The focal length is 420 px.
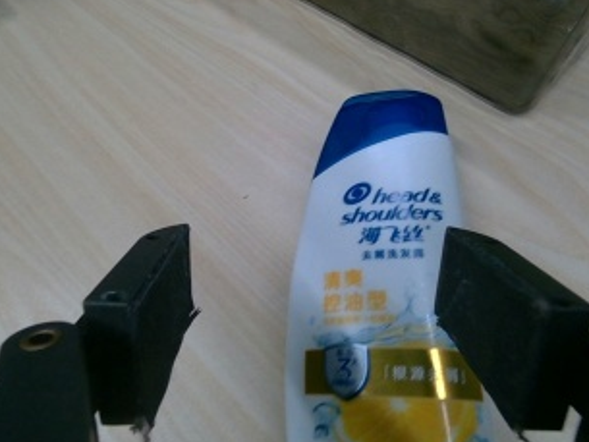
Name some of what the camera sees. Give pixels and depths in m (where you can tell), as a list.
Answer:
- tabletop (60,136): 0.210 m
- clear bin (485,37)

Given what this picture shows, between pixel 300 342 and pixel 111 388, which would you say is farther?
pixel 300 342

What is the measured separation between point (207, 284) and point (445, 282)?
102 millimetres

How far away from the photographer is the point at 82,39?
0.241 m

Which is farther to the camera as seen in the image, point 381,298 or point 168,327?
point 381,298

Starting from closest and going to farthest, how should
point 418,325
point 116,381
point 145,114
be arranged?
1. point 116,381
2. point 418,325
3. point 145,114

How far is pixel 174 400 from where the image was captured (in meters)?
0.151

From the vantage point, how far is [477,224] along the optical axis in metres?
0.173

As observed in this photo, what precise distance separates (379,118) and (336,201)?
3.7 cm

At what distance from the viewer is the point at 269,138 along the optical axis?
0.199 meters

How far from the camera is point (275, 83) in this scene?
21.4 cm

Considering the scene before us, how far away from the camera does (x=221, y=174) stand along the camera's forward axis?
0.192 meters

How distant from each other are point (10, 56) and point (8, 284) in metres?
0.148

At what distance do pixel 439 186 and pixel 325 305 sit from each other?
5.5 cm

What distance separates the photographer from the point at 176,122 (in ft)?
0.682

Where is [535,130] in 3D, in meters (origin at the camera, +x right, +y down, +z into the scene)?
(0.107, -0.040, 0.191)

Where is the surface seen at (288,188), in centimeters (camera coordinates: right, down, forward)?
(-0.3, -1.5, 18.7)

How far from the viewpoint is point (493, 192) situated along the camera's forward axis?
0.179 meters
